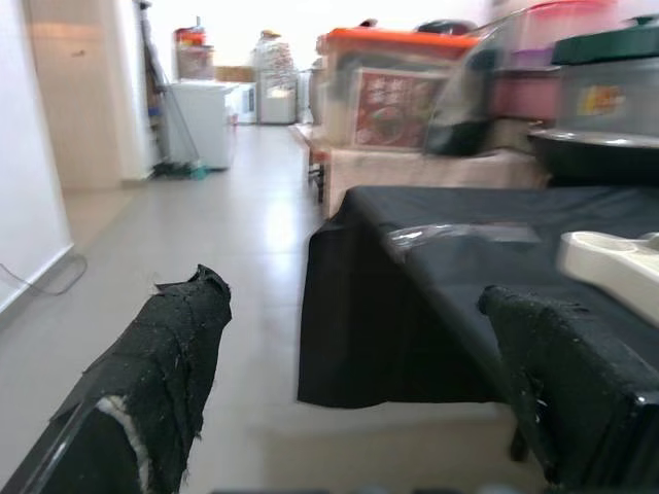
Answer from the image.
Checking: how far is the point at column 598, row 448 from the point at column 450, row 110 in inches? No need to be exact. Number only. 38
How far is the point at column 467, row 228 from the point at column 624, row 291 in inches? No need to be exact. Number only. 6
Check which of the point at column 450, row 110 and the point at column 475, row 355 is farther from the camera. point at column 450, row 110
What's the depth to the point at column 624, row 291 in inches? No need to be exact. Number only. 13
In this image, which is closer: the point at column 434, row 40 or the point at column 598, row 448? point at column 598, row 448
